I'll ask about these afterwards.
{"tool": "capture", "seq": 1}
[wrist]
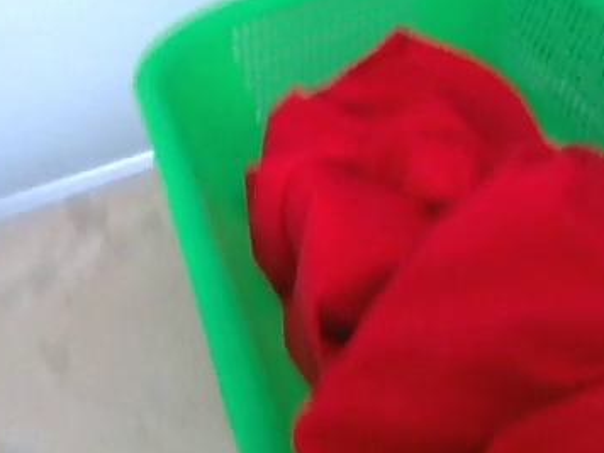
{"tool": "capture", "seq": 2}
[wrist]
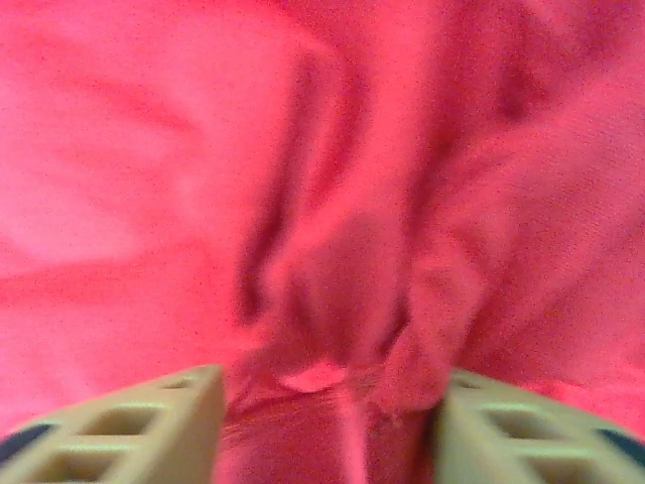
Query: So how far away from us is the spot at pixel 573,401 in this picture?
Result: Approximately 3.5 inches.
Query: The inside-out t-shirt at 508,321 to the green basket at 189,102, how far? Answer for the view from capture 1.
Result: Approximately 10.6 inches.
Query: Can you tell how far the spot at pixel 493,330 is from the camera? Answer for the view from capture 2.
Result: Approximately 3.2 inches.
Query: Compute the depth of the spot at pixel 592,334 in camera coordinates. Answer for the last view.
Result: Approximately 3.2 inches.
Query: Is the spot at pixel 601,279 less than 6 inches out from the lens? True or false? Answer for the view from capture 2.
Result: True.
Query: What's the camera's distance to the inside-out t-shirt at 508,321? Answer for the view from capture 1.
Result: Approximately 7.9 inches.
